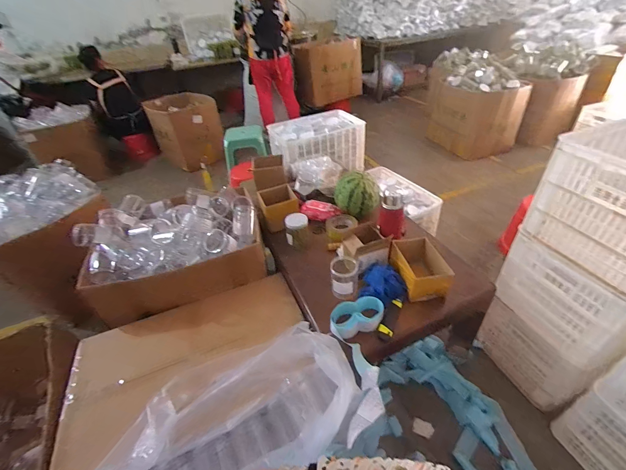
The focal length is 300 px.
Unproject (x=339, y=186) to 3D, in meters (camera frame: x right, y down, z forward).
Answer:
(0.112, -0.202, 1.255)

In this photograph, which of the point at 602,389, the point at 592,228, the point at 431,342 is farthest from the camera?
the point at 431,342

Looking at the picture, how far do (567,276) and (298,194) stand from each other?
3.358 feet

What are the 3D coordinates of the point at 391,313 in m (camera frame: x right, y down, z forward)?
(0.242, 0.240, 0.924)

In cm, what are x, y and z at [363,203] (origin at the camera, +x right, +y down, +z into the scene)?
(20.6, -12.7, 121.9)

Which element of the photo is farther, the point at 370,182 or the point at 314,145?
the point at 314,145

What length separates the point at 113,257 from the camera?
1.057 metres

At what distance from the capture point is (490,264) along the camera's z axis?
5.156 ft

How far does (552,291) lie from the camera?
0.911 m

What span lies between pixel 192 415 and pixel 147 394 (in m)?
0.245

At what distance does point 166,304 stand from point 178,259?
17.0 cm

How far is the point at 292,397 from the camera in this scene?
2.532 ft

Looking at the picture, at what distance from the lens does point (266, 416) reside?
794mm

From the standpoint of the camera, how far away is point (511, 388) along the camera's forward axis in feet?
3.683

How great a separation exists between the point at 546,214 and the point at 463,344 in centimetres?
61.2

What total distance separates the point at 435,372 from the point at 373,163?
164.7cm

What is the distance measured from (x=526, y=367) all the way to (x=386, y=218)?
0.734 m

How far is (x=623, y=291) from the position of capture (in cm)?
73.0

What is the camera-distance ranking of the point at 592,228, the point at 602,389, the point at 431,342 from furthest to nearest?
1. the point at 431,342
2. the point at 602,389
3. the point at 592,228

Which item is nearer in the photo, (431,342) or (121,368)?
(121,368)

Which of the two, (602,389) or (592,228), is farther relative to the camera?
(602,389)

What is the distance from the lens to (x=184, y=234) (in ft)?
3.566

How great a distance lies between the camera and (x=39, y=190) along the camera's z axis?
1492 mm
